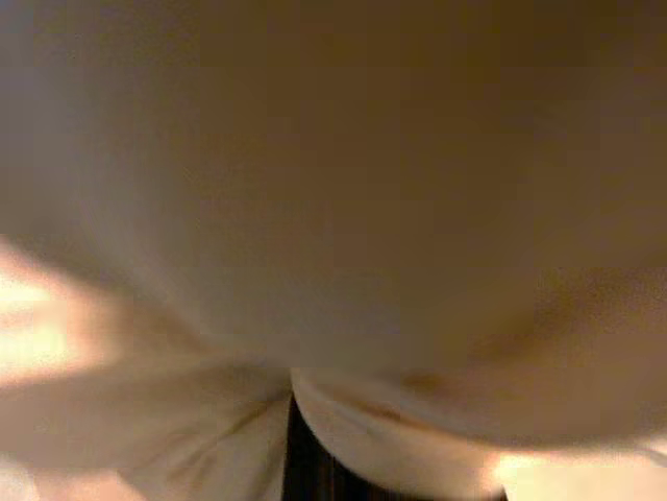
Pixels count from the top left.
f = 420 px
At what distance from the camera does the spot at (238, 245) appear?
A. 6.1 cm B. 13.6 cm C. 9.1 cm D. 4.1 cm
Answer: C. 9.1 cm
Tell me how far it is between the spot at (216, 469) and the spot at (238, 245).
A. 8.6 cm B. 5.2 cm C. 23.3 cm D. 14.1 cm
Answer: B. 5.2 cm
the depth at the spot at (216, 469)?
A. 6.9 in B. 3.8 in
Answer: B. 3.8 in
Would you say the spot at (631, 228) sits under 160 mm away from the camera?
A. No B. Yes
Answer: B. Yes
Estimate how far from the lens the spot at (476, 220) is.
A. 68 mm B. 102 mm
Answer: B. 102 mm
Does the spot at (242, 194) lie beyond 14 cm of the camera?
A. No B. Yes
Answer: A. No
